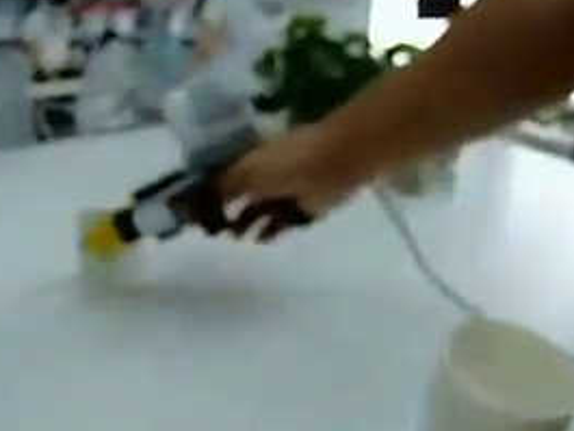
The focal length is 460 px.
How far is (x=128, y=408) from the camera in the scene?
271mm

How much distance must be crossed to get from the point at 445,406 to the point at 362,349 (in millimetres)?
189

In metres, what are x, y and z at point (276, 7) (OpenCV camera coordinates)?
(-0.015, -0.772, 1.599)

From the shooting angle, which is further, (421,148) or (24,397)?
(421,148)

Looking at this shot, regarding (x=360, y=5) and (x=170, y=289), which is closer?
(x=170, y=289)

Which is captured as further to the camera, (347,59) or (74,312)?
(347,59)

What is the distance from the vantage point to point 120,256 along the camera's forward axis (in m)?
0.401

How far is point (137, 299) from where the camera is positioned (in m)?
0.400

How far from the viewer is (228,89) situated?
0.332 meters

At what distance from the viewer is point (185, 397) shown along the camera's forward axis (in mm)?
290

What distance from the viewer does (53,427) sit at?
0.239 metres

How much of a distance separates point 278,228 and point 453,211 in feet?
1.549

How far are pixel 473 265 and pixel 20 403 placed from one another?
0.518 m

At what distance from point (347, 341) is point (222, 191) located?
0.161m

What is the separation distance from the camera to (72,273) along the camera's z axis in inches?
16.95

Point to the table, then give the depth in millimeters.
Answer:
[115,419], 259 millimeters

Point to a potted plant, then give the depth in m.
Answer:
(330,70), 0.748 m

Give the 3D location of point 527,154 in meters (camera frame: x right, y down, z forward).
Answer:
(0.957, -0.252, 1.643)

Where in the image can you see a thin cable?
[434, 282]

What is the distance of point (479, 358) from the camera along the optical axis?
192 mm
